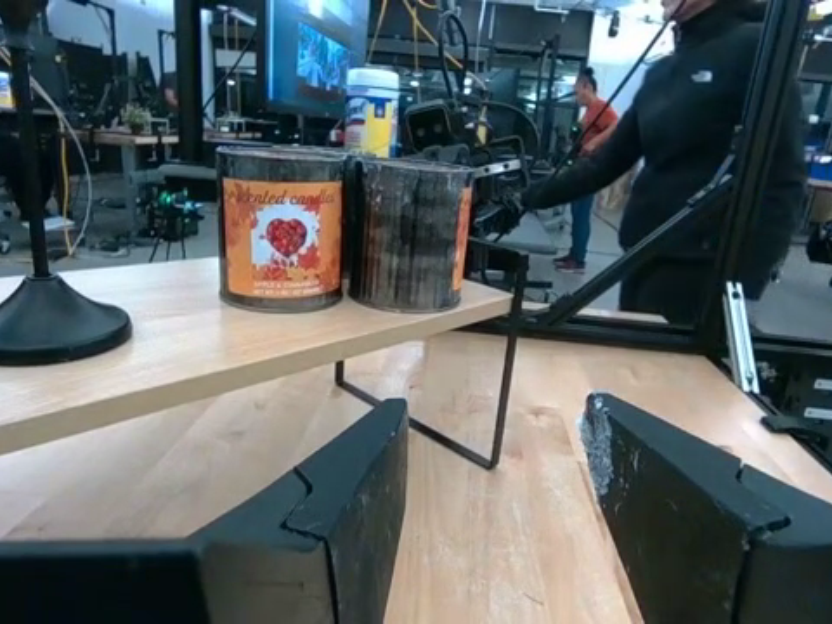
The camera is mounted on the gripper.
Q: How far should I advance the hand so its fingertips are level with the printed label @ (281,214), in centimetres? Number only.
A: 21.5
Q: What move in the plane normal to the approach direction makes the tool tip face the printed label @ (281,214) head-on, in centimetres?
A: 9.9 to the left, then 0.4 up
